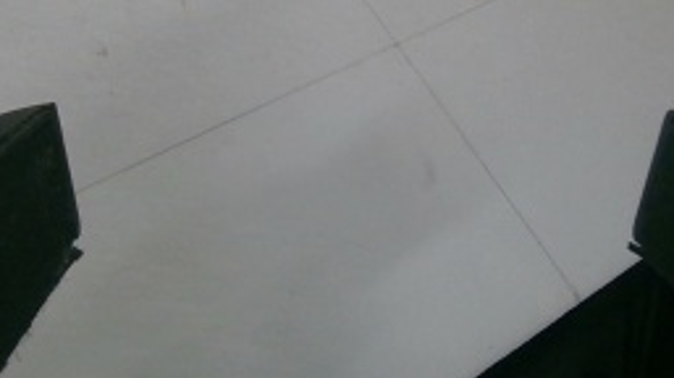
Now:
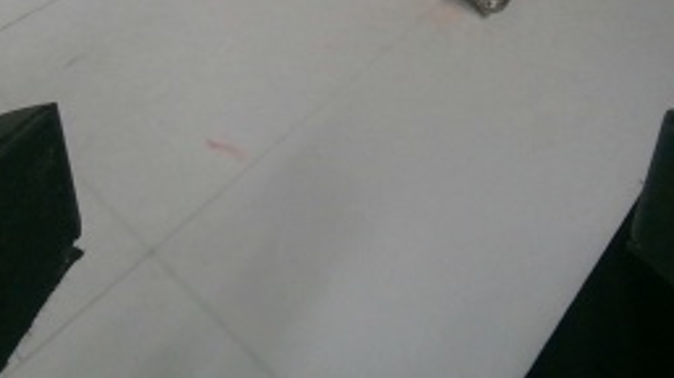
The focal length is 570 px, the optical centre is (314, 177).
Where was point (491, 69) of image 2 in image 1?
out of view
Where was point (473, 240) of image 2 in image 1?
[666, 109]
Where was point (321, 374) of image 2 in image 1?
[516, 167]
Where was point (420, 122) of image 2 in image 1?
[636, 6]
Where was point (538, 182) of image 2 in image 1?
out of view
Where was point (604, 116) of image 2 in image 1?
out of view
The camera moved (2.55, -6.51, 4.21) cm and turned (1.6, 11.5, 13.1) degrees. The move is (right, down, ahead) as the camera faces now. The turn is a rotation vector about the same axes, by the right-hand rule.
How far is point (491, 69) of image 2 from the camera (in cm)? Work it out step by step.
Same point in image 1: out of view, so can't triangulate
Depth ≈ 23.0 cm
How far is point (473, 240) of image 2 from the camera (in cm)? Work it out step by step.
Same point in image 1: (666, 109)
Lens distortion: small
With the camera's turn undone = (666, 109) rotated by (-1.6, -11.5, -13.1) degrees = (504, 72)
Parallax in y = 72 - 240 = -168 px
Pixels from centre = 72 - 177 = -105 px
Depth = (focal length × move down - pixels from centre × move ahead) / parallax = (570 × (-6.51) - (-105) × 4.21) / (-168) = (-3710.7 - (-442.05)) / (-168) = -3268.65 / (-168) = 19.5 cm
